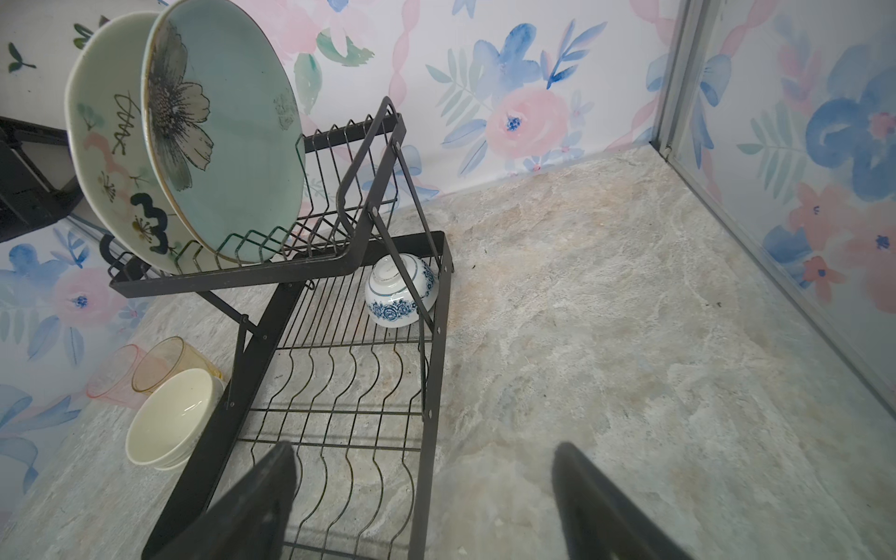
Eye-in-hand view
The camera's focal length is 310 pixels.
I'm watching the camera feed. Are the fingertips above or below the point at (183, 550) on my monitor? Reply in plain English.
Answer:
In the camera image, the fingertips are above the point at (183, 550).
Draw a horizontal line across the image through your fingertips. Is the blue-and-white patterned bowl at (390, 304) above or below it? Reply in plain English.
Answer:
In the image, the blue-and-white patterned bowl at (390, 304) is above the fingertips.
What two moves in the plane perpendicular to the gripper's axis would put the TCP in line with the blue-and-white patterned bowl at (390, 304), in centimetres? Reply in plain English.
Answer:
Aligning the claw with the blue-and-white patterned bowl at (390, 304) in the gripper's own frame takes 4.2 cm left and 13.4 cm down.
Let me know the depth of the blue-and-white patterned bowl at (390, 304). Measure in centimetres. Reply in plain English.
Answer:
The picture puts the blue-and-white patterned bowl at (390, 304) at a depth of 43.0 cm.
